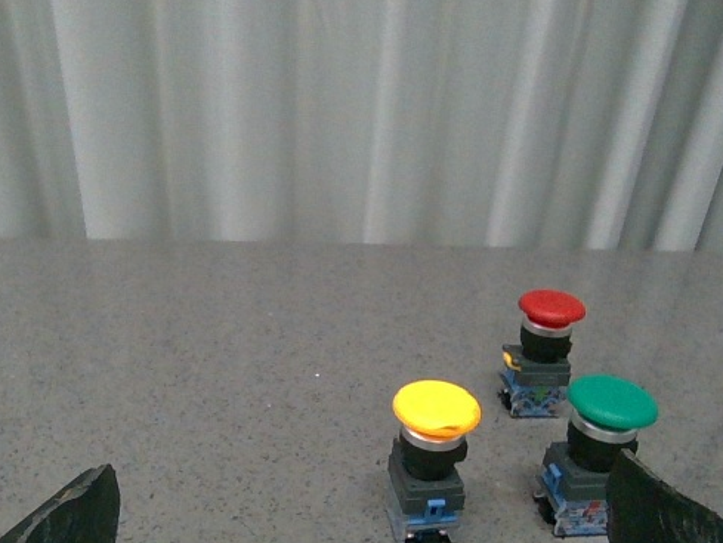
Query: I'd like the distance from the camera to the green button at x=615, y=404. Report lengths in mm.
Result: 260 mm.
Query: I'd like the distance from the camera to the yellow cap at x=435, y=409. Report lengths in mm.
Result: 259 mm.
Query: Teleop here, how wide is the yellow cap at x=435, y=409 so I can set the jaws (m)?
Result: 0.038 m.
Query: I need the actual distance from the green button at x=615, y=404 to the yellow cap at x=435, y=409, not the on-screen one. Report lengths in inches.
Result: 3.2 in.
